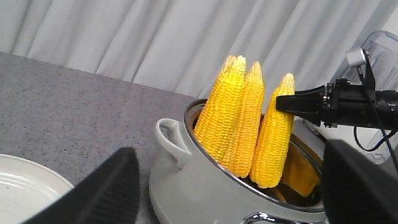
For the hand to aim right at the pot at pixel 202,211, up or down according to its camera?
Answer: down
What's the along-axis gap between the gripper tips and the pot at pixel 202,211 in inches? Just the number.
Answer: 9.3
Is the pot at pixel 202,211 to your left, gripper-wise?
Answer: yes
